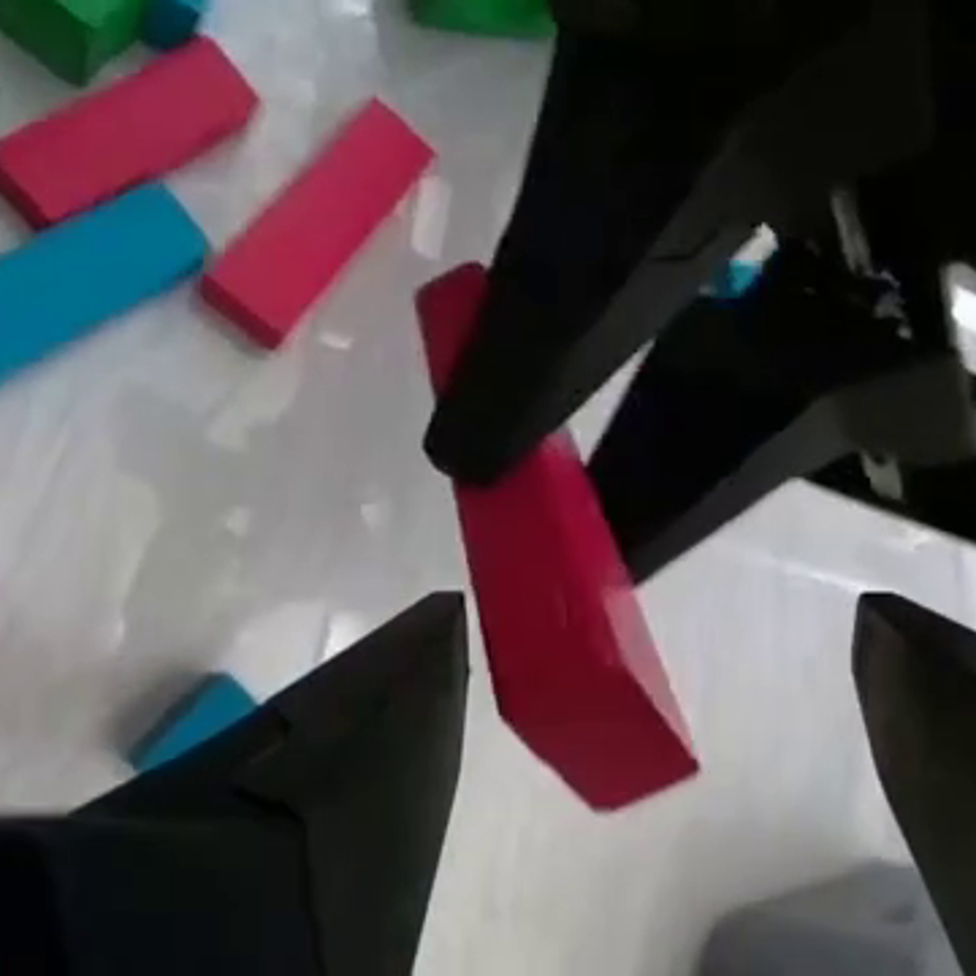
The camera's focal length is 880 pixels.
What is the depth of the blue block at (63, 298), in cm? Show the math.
Real span: about 2.7 cm
Endpoints: (34, 238), (82, 335)
Span in pixels = sqrt((82 - 34)^2 + (335 - 238)^2) = 108 px
Distance from the camera = focal length * real span / span in pixels = 880 * 2.7 / 108 = 22.0 cm
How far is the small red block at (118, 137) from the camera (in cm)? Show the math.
Real span: about 7.4 cm
Endpoints: (7, 194), (241, 75)
Span in pixels = sqrt((241 - 7)^2 + (194 - 75)^2) = 263 px
Distance from the camera = focal length * real span / span in pixels = 880 * 7.4 / 263 = 24.8 cm
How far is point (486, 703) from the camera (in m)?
0.291
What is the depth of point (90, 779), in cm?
22.5
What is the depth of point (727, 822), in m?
0.338
